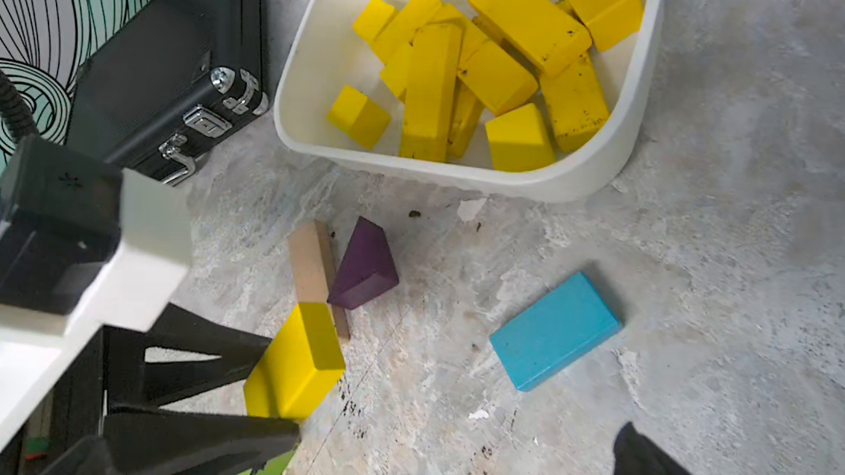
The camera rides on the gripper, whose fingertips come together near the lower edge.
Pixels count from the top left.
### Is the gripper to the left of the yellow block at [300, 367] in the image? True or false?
False.

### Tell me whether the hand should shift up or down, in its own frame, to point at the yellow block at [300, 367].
The gripper should go down.

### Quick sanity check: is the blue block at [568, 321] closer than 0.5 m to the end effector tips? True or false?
True.

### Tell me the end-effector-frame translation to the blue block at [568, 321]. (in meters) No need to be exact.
You'd move 0.11 m right, 0.08 m down and 0.13 m forward.

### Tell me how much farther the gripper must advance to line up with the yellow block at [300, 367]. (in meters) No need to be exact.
Close to 0.08 m.

